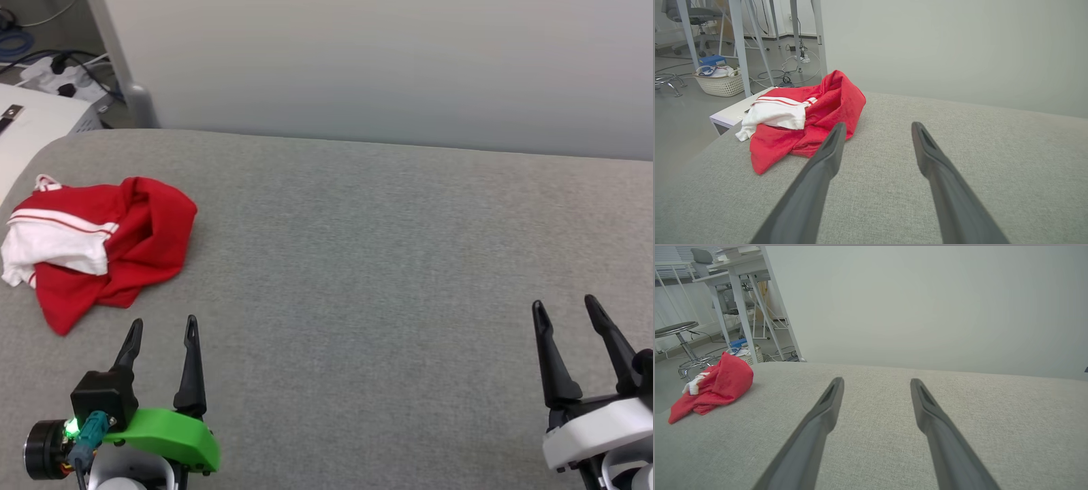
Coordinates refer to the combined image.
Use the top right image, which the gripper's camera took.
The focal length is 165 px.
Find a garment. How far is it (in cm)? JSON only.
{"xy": [807, 118], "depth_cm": 26.4}
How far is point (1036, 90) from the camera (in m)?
0.592
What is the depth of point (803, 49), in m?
1.925
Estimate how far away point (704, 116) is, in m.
0.941
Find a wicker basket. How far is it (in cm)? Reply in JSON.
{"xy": [720, 82], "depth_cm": 104.8}
